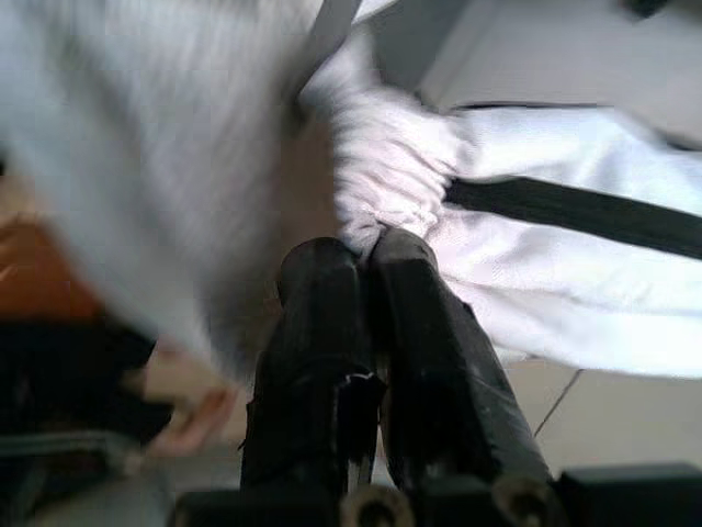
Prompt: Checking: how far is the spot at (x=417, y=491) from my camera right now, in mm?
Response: 61mm from the camera.

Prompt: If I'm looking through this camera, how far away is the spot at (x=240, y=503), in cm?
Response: 5.5cm.

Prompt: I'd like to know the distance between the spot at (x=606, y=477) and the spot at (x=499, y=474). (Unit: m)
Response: 0.018m or so.

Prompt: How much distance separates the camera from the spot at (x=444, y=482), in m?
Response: Depth: 0.061m.

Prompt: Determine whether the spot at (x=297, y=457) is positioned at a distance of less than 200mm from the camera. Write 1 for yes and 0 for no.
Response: 1

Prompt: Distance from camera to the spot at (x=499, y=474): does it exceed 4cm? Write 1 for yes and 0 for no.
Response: 1

